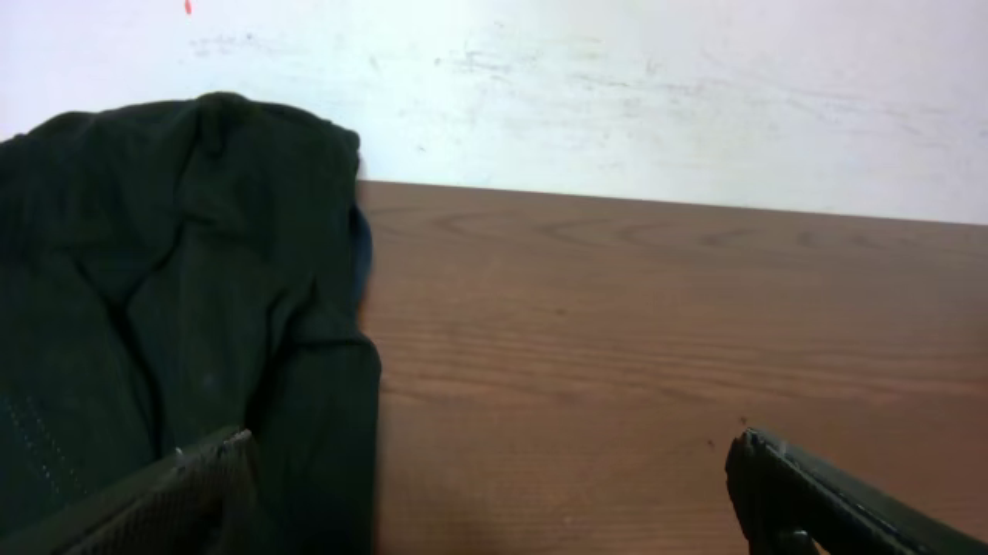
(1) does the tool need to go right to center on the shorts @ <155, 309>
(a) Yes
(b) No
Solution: b
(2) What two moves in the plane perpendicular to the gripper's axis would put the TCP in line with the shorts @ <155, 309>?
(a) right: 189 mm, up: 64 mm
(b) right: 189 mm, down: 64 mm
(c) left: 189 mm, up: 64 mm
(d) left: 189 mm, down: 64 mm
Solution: d
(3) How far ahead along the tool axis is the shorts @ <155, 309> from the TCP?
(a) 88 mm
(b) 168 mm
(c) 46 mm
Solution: b
